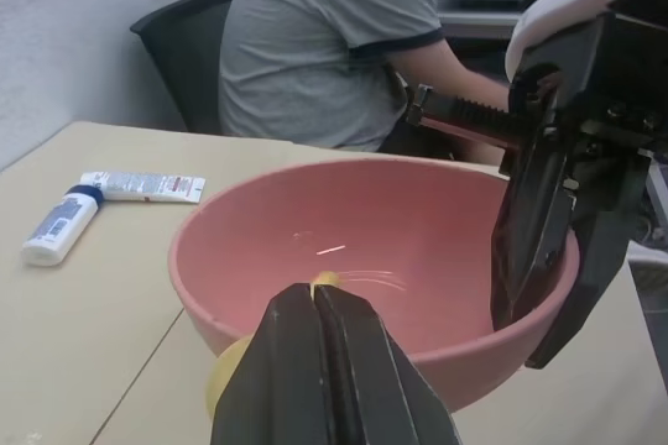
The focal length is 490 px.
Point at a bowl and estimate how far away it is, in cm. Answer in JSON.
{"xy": [401, 226], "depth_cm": 23.2}
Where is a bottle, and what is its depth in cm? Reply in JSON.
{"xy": [47, 246], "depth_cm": 47.4}
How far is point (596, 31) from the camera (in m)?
0.151
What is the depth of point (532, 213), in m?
0.163
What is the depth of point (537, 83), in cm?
18.4
